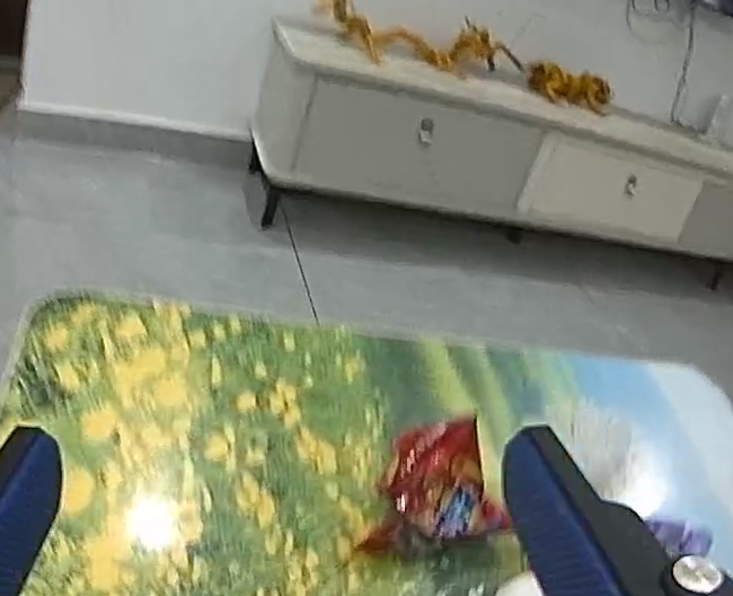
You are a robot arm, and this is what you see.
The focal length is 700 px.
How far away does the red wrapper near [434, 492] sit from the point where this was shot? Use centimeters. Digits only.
35
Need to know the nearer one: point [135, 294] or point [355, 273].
point [135, 294]
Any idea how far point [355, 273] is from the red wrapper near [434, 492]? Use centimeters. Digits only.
118
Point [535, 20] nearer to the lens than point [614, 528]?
no
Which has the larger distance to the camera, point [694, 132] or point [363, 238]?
point [694, 132]
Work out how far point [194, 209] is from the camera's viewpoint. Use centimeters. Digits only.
154
